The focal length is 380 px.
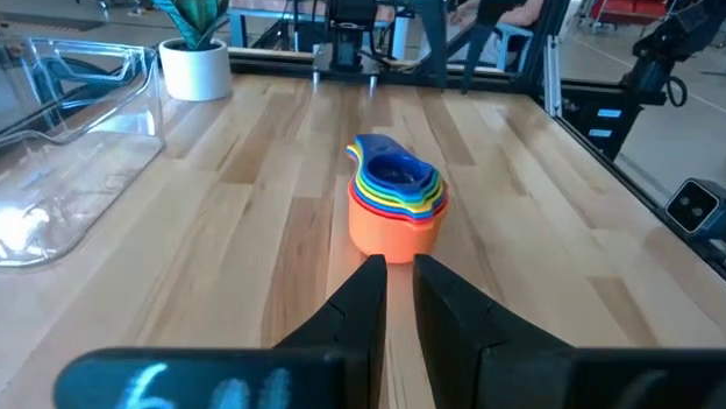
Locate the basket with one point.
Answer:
(63, 146)

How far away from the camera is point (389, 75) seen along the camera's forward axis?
0.724 m

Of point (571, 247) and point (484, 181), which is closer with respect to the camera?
point (571, 247)

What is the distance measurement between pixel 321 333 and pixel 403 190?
23.1cm

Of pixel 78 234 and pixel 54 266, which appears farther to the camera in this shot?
pixel 78 234

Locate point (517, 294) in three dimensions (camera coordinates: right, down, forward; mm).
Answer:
(127, 74, 306)

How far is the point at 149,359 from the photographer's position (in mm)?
34

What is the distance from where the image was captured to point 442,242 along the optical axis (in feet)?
1.157

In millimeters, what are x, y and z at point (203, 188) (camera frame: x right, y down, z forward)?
(-168, -17, 399)

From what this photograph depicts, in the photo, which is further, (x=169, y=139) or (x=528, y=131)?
(x=528, y=131)

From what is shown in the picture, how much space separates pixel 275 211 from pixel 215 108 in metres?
0.283

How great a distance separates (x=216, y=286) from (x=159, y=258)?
0.201 ft

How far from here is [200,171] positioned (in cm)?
42.4

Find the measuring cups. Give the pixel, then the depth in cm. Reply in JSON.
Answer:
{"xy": [397, 210], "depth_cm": 28.5}

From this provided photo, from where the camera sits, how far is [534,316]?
0.288m

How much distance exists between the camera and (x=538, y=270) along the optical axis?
330mm

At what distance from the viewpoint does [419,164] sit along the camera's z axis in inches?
12.82

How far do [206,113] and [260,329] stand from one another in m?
0.400

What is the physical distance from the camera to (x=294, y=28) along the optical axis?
1.572m
